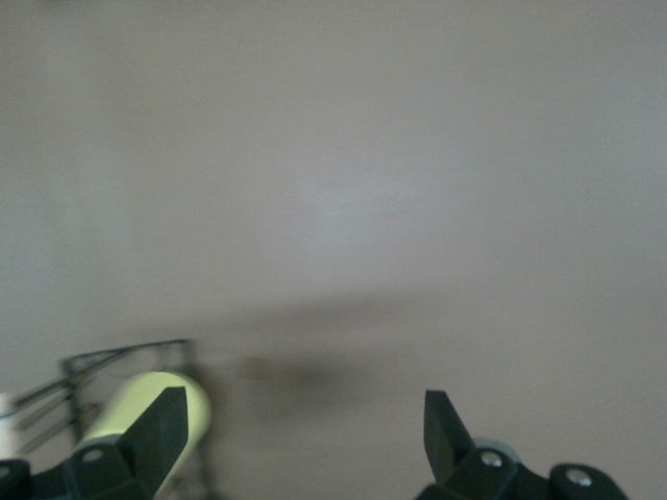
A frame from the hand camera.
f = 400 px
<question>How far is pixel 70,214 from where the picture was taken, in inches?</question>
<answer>Somewhere near 16.9 inches.</answer>
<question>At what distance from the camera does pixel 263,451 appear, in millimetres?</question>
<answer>Around 433 millimetres.</answer>
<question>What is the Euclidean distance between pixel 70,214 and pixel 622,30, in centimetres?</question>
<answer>That's roughly 62.8 centimetres.</answer>
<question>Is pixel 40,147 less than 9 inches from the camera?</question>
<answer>no</answer>
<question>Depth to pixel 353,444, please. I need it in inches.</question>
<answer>Depth: 17.1 inches.</answer>
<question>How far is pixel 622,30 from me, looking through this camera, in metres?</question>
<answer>Maybe 0.433 metres.</answer>
